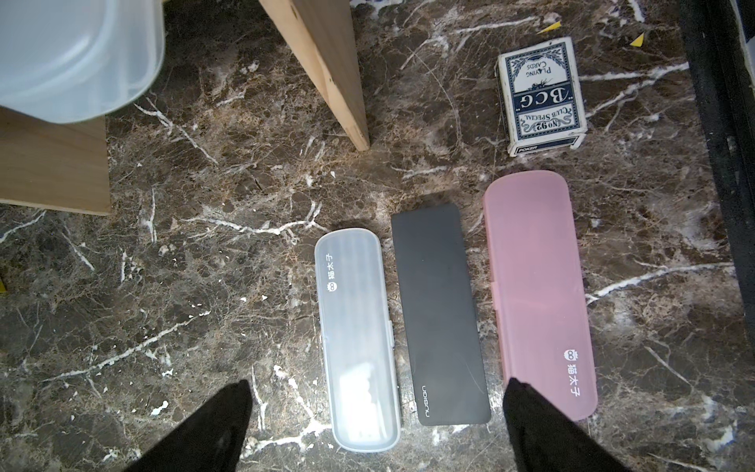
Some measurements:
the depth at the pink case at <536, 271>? 25.4 cm
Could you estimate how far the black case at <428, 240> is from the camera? 27.0 cm
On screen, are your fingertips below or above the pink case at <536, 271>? below
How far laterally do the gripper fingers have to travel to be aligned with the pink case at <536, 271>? right 15.4 cm
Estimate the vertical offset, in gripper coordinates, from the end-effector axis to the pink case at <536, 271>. down 4.8 cm
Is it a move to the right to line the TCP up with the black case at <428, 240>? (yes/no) yes
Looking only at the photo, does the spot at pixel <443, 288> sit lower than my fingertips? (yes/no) no
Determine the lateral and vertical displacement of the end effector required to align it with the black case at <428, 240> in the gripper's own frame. right 5.4 cm; down 3.1 cm
